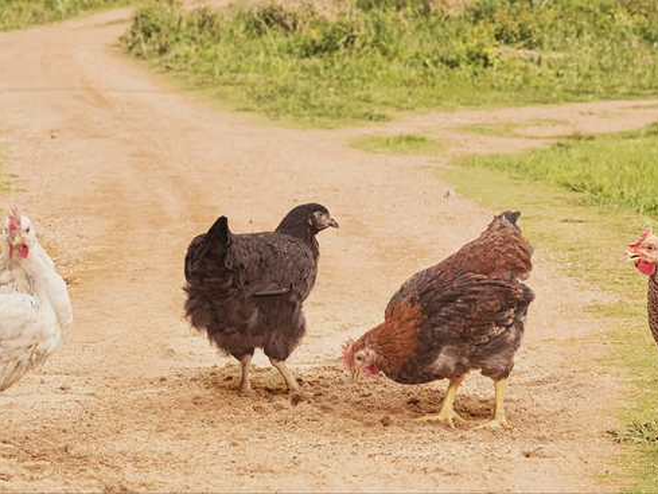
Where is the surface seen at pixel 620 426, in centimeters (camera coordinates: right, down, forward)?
(147, 90, 518)

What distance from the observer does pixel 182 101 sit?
16.6m

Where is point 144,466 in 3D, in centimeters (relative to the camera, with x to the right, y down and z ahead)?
(-82, 97, 458)

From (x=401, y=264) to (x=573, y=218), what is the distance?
2242 mm

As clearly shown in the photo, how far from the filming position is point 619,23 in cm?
2139

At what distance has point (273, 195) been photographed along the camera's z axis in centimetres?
1088

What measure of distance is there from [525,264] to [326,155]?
7602 millimetres

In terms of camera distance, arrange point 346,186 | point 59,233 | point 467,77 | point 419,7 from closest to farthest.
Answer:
point 59,233, point 346,186, point 467,77, point 419,7

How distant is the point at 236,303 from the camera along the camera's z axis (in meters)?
5.73

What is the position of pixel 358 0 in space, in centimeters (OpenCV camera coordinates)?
(65, -541, 2268)

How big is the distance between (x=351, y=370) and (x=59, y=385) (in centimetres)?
173

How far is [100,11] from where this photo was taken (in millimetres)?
27309

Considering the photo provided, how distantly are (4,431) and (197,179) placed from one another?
6.74 m

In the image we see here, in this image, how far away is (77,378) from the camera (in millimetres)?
6038

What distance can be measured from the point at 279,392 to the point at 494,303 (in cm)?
148

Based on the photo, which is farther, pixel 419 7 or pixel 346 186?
pixel 419 7

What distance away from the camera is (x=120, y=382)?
6002mm

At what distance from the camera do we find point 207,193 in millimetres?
10959

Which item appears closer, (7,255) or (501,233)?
(7,255)

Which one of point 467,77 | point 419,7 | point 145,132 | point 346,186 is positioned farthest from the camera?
point 419,7

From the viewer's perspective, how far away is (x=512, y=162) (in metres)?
12.4

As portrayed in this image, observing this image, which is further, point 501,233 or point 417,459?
point 501,233

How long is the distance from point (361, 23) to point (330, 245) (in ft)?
37.8
